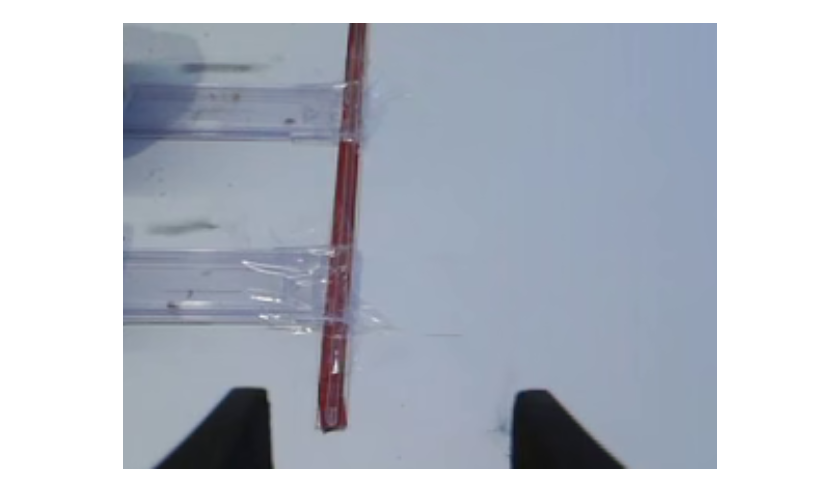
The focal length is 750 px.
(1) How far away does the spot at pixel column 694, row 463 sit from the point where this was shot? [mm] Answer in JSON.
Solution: {"result_mm": 295}
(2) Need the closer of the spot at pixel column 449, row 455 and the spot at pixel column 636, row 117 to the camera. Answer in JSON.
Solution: {"result": "spot at pixel column 449, row 455"}
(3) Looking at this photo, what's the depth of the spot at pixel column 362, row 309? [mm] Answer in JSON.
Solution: {"result_mm": 330}
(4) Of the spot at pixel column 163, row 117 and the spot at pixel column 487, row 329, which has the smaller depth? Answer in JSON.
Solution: {"result": "spot at pixel column 487, row 329"}
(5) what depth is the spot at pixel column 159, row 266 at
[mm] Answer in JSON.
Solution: {"result_mm": 338}
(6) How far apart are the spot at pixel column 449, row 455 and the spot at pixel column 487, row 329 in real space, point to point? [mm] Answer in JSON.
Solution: {"result_mm": 59}
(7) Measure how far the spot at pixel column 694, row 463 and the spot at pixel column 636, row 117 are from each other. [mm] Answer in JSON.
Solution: {"result_mm": 185}
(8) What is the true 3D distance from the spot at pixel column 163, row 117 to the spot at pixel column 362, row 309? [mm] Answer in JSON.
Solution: {"result_mm": 158}
